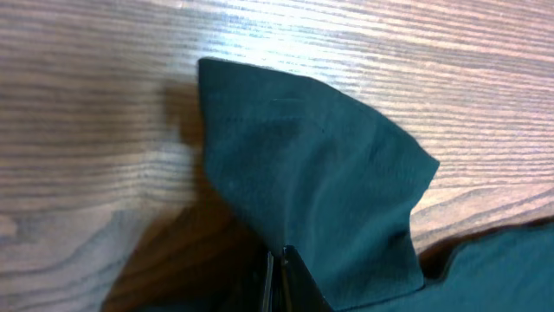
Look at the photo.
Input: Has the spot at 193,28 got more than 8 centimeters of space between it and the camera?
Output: Yes
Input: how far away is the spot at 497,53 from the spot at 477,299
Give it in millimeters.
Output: Close to 177 millimeters.
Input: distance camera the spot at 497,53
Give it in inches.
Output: 7.3 inches or so.
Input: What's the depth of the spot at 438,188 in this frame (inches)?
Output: I'd estimate 7.3 inches.
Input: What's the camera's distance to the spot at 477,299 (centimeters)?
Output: Maybe 20.8 centimeters.
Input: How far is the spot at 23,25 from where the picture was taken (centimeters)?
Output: About 10.6 centimeters from the camera.
